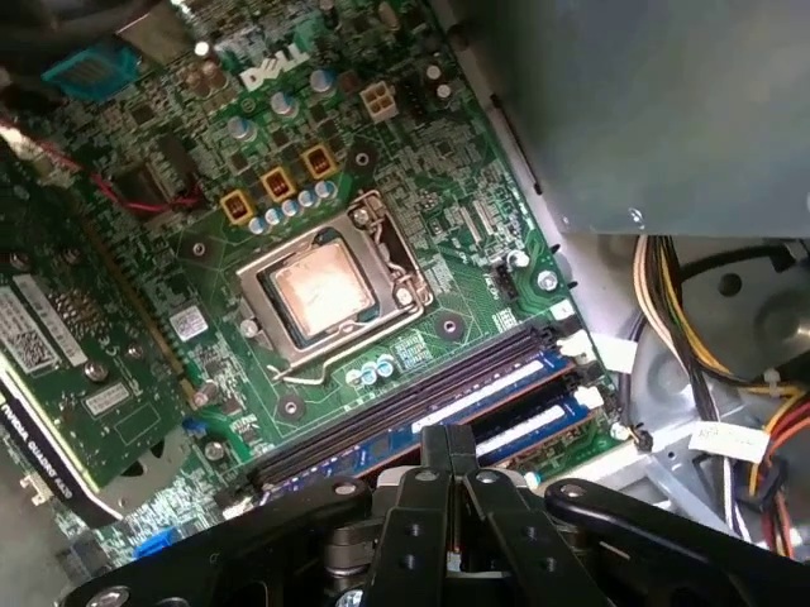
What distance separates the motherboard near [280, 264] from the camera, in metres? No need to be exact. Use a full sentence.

The z-distance from the camera to the motherboard near [280, 264] is 0.20 metres.

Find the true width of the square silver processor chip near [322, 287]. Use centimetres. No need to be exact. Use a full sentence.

The square silver processor chip near [322, 287] measures 3 centimetres across.

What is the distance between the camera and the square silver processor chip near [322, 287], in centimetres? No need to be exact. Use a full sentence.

Seen from the camera, the square silver processor chip near [322, 287] lies at a depth of 20 centimetres.

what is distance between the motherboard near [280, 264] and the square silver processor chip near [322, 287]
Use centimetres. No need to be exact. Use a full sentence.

The 3D distance between the motherboard near [280, 264] and the square silver processor chip near [322, 287] comes to 2 centimetres.

